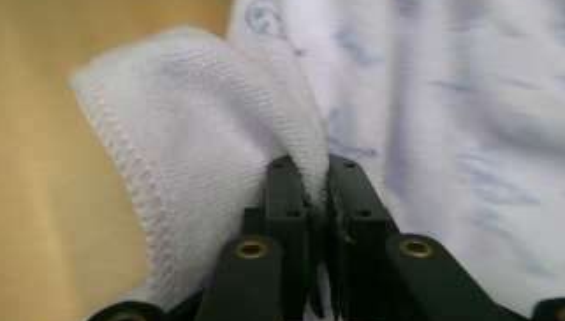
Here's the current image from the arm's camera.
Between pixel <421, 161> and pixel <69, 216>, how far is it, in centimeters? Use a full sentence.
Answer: The estimated distance from pixel <421, 161> to pixel <69, 216> is 13.4 cm.
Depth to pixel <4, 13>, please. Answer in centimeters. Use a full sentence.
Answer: The distance from the camera to pixel <4, 13> is 18.0 cm.
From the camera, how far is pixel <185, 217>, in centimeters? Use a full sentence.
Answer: Pixel <185, 217> has a depth from the camera of 9.5 cm.
